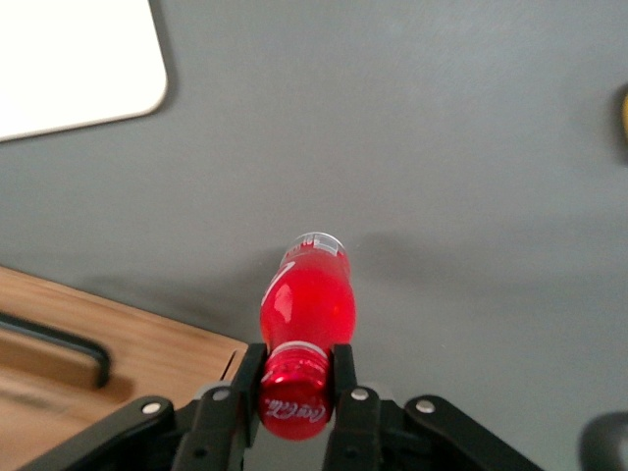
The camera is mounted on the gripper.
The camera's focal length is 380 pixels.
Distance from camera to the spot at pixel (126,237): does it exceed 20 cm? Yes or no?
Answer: yes
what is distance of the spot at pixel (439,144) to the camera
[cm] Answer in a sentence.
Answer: From where the picture was taken, the spot at pixel (439,144) is about 38.3 cm away.
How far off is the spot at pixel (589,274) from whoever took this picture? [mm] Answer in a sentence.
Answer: Seen from the camera, the spot at pixel (589,274) lies at a depth of 416 mm.
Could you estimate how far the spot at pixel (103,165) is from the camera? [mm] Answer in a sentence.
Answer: In this image, the depth of the spot at pixel (103,165) is roughly 389 mm.
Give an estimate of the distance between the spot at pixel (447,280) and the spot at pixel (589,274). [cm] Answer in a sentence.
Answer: As the crow flies, the spot at pixel (447,280) to the spot at pixel (589,274) is 15.8 cm.
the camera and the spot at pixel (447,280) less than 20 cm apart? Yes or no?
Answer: no
